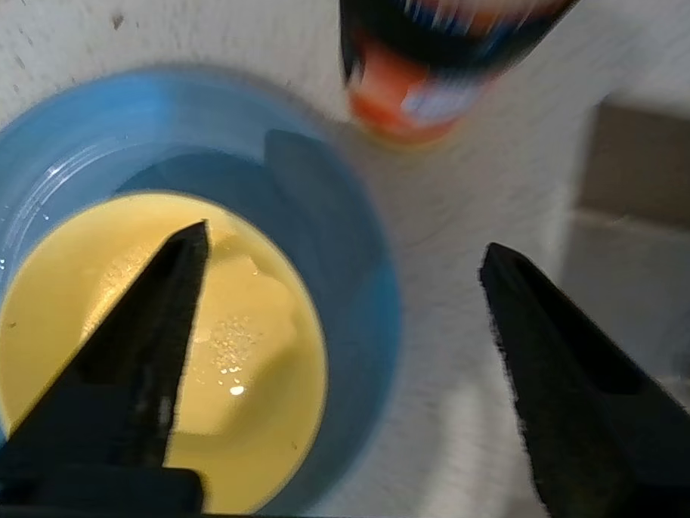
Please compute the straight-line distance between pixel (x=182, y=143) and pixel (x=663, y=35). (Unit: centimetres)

21.1 centimetres

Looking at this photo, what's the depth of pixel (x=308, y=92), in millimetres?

Its depth is about 212 millimetres.

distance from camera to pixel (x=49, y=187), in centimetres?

It's 20.1 centimetres away.

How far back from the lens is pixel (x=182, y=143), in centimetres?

About 21.1 centimetres from the camera.

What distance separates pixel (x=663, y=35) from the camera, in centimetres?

Pixel (x=663, y=35) sits about 22.5 centimetres away.

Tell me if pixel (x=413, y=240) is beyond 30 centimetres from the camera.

no

